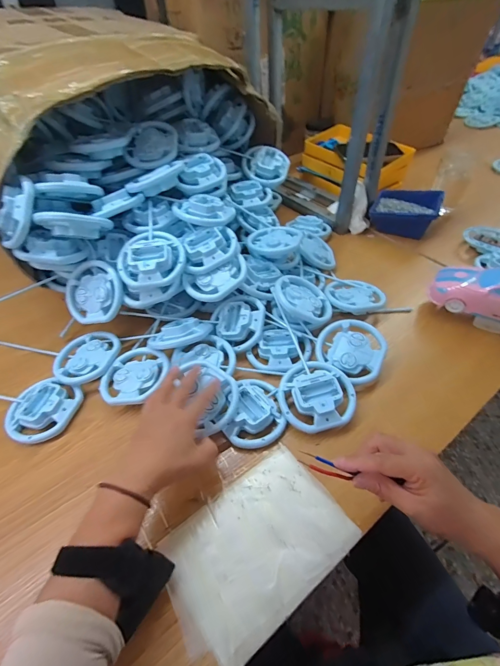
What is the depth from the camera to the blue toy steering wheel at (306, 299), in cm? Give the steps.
Edges: (281, 276), (323, 325)
Real size across the view ~ 10.9 cm
Size in the image = sqrt((323 - 281)**2 + (325 - 276)**2) = 65 px
Focal length ~ 330 px
Distance = focal length * real size / size in the image = 330 * 10.9 / 65 = 55.3 cm
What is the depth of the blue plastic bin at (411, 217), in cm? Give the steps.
Edges: (368, 214), (439, 215)
Real size across the view ~ 16.5 cm
Size in the image = sqrt((439 - 368)**2 + (215 - 214)**2) = 71 px
Distance = focal length * real size / size in the image = 330 * 16.5 / 71 = 76.7 cm
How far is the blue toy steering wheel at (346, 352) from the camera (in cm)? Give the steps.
Edges: (321, 331), (380, 373)
Real size across the view ~ 11.3 cm
Size in the image = sqrt((380 - 321)**2 + (373 - 331)**2) = 72 px
Distance = focal length * real size / size in the image = 330 * 11.3 / 72 = 51.8 cm
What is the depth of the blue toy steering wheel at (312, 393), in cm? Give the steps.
Edges: (278, 397), (356, 397)
Real size across the view ~ 11.1 cm
Size in the image = 356 - 278 = 78 px
Distance = focal length * real size / size in the image = 330 * 11.1 / 78 = 47.0 cm
